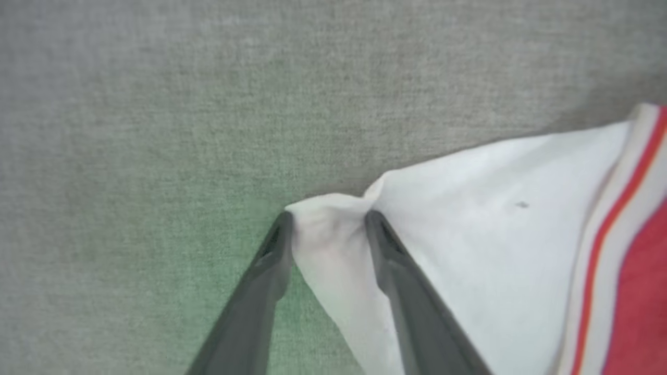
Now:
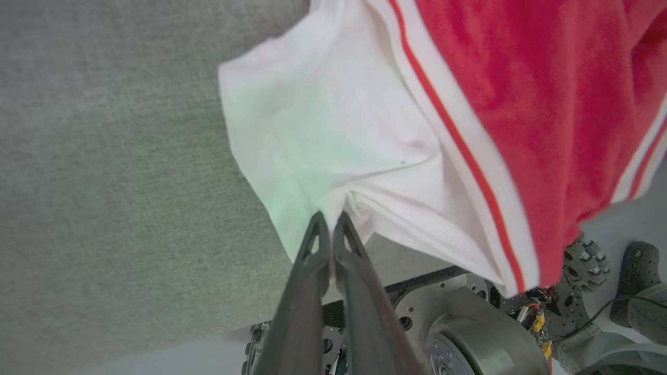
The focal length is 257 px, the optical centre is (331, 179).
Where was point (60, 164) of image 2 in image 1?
out of view
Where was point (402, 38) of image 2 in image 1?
out of view
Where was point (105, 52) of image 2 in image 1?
out of view
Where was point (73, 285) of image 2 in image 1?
out of view
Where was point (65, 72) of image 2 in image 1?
out of view
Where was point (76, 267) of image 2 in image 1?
out of view
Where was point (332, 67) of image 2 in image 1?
out of view
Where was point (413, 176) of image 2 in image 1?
out of view
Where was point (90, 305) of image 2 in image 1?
out of view
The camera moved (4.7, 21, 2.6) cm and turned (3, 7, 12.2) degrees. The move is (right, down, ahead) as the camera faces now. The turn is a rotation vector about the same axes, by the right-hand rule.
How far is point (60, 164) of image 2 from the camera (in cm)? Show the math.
Match in image 1: out of view, so can't triangulate
Estimated depth ≈ 9.8 cm
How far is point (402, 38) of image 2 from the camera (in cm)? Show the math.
Match in image 1: out of view, so can't triangulate
Estimated depth ≈ 10.3 cm
